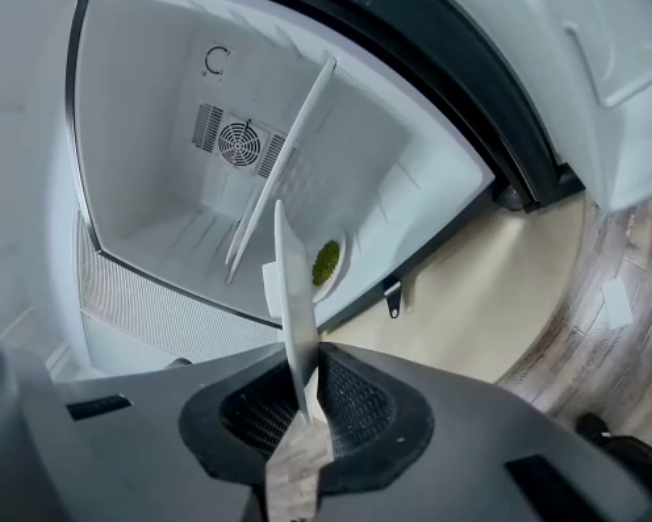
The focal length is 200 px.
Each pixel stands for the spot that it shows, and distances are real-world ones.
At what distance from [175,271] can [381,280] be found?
1.082ft

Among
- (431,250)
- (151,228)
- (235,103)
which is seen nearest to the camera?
(431,250)

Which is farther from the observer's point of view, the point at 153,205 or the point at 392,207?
the point at 153,205

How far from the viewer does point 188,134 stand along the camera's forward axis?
282 mm

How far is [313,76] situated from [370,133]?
128 mm

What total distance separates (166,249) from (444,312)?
1.431 feet

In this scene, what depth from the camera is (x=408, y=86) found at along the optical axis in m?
0.103

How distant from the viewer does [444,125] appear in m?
0.121

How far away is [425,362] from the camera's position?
20.1 cm

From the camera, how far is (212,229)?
0.375 m

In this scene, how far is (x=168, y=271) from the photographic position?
11.03 inches

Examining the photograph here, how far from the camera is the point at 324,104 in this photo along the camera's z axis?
0.260 m

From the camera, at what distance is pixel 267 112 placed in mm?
271

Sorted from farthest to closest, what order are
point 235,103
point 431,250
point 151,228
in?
point 151,228 → point 235,103 → point 431,250

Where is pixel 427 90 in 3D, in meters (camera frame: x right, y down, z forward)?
(0.070, -0.112, 0.099)

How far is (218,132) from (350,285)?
35.5 centimetres

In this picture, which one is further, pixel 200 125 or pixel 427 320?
pixel 200 125

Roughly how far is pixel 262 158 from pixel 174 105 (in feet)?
0.620

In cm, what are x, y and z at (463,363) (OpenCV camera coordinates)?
(13.4, 10.1, 16.4)

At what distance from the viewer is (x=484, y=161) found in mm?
137

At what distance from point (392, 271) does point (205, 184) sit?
40.0cm

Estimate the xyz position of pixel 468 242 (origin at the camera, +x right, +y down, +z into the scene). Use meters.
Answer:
(0.166, -0.019, 0.205)

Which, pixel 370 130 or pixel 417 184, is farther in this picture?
pixel 370 130
